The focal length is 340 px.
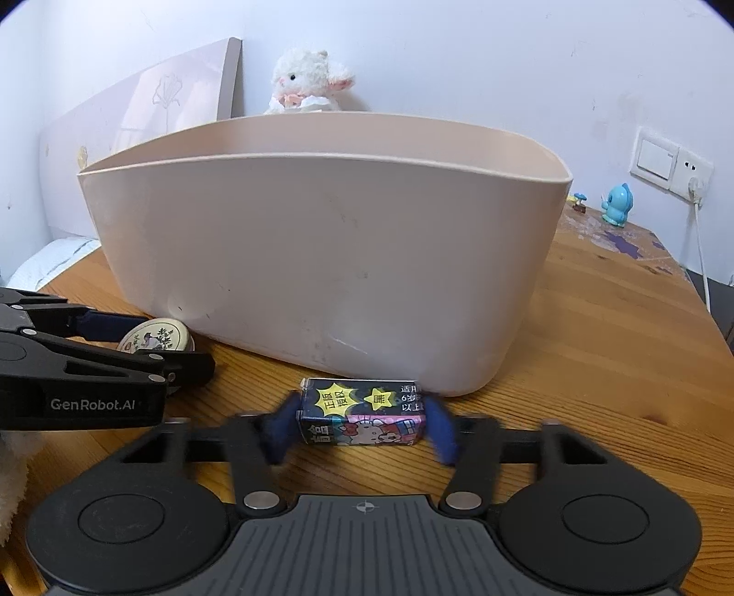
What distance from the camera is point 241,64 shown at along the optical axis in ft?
1.861

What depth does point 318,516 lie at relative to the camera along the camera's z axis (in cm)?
5.3

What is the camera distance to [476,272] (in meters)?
0.110

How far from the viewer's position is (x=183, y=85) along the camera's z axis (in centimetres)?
58.0

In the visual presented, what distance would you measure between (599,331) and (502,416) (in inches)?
5.14

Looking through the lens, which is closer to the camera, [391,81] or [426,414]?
[426,414]

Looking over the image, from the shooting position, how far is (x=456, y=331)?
0.425 feet

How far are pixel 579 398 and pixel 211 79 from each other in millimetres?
827

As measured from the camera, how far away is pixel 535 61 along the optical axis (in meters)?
0.383

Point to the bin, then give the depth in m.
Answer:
(321, 257), 0.122 m

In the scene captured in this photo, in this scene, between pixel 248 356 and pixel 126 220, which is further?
pixel 248 356

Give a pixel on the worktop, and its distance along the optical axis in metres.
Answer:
(597,367), 0.191 metres

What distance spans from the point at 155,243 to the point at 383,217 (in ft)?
0.394

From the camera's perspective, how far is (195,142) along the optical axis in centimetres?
26.8

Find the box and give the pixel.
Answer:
(363, 417)

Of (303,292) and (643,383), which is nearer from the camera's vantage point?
(303,292)

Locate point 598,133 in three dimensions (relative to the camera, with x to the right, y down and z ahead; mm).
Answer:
(393, -315, 405)

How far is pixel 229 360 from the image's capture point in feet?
0.638

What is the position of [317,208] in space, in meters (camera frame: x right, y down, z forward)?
(-0.015, -0.037, 0.108)

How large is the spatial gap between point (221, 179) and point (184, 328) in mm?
105
